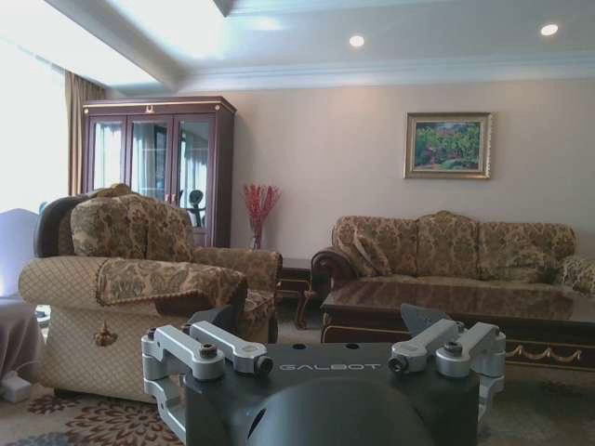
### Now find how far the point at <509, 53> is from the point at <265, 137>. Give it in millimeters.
Looks like 2494 millimeters.

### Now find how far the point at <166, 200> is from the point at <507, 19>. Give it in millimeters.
Looks like 3347 millimeters.

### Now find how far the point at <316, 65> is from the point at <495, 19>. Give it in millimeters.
Looks like 1644 millimeters.

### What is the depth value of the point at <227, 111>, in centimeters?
About 375.5 centimeters.

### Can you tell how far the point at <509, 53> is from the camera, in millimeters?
About 3431 millimeters from the camera.

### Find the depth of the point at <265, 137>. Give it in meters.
The depth is 3.921 meters.

